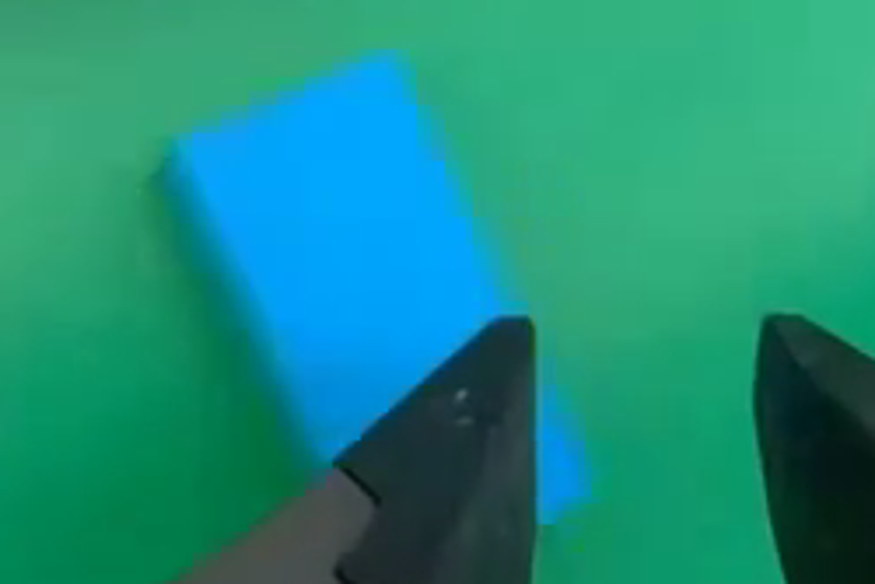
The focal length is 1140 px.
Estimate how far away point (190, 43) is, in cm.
13.3
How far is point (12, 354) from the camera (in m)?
0.120
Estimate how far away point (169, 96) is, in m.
0.131
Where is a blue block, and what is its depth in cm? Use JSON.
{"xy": [344, 257], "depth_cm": 12.9}
